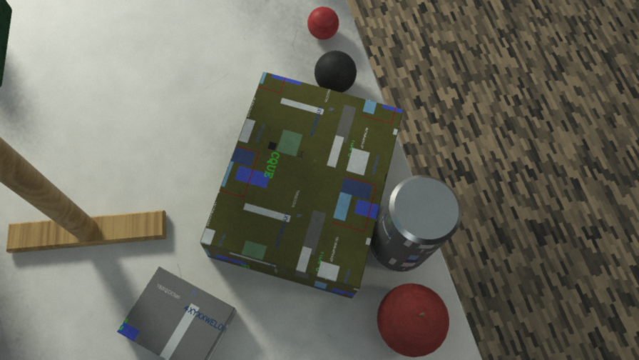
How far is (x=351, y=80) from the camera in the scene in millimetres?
618

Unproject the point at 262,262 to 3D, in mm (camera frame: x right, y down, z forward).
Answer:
(-55, 80, 513)

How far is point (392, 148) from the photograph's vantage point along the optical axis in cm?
55.5

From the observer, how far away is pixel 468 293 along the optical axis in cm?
140.4

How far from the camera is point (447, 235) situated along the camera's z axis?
0.46 meters

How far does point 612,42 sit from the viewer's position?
1.74 m

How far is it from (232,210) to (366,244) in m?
0.14

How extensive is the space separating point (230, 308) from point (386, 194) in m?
0.21

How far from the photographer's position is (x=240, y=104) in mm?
635

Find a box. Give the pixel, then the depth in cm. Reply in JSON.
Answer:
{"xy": [177, 319], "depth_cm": 51.4}

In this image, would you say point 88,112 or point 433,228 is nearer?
point 433,228

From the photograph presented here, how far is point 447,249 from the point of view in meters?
1.45

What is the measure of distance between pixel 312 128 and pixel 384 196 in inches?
4.64

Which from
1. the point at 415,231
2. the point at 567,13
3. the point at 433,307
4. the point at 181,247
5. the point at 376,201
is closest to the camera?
the point at 415,231

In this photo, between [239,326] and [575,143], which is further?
[575,143]

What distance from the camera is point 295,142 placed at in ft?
1.81

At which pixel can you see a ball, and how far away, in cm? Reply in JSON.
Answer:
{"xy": [323, 23], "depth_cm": 64.2}

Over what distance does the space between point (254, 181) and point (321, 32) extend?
22.6 centimetres

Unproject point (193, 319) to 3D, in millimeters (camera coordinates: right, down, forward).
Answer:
(-122, 136, 515)
